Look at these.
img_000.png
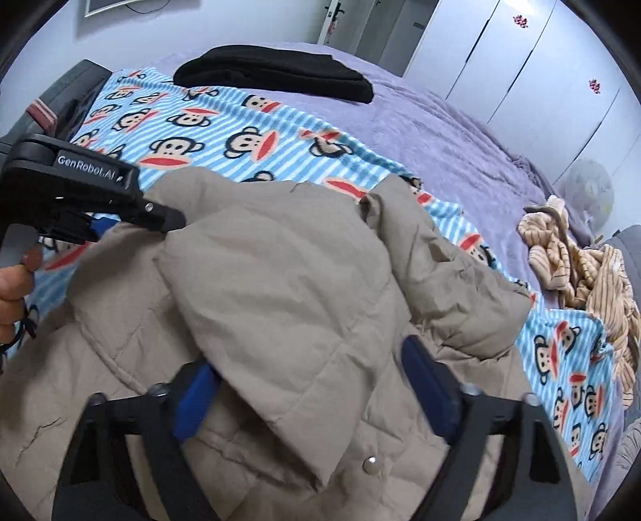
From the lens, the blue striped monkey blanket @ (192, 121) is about 11.4 inches away.
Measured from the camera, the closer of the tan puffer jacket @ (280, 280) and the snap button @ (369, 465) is the tan puffer jacket.
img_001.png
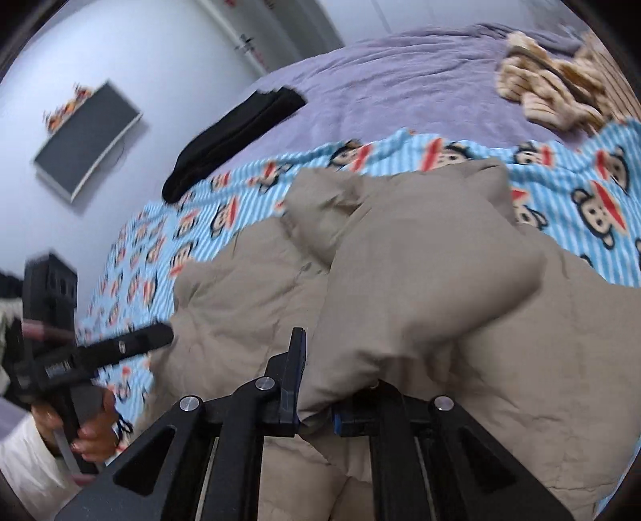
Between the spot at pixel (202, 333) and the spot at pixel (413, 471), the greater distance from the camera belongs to the spot at pixel (202, 333).
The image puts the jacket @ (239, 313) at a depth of 8.9 inches.
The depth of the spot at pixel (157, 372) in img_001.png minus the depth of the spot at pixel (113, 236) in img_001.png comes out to -37.0 inches.
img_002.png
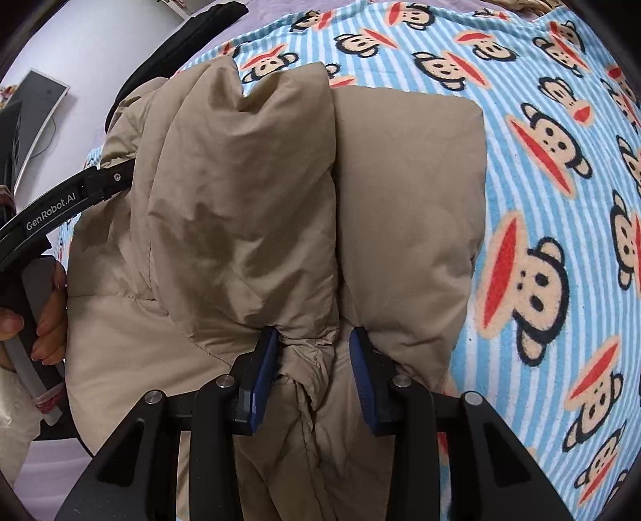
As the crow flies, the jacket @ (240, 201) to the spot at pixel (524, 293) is 5.6 inches.
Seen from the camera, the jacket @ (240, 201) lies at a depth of 3.4 inches.
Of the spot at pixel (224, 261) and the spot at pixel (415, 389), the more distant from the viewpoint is the spot at pixel (224, 261).
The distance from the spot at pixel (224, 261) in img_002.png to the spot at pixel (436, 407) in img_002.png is 3.8 inches.
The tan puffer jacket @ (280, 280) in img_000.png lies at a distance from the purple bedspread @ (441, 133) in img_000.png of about 27.1 inches.
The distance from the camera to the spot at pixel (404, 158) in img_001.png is 11.7 inches.
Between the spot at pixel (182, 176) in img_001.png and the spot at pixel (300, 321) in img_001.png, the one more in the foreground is the spot at pixel (300, 321) in img_001.png.
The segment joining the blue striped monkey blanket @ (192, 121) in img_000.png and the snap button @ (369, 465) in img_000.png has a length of 18.2 inches.
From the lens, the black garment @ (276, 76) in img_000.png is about 15.8 inches away.
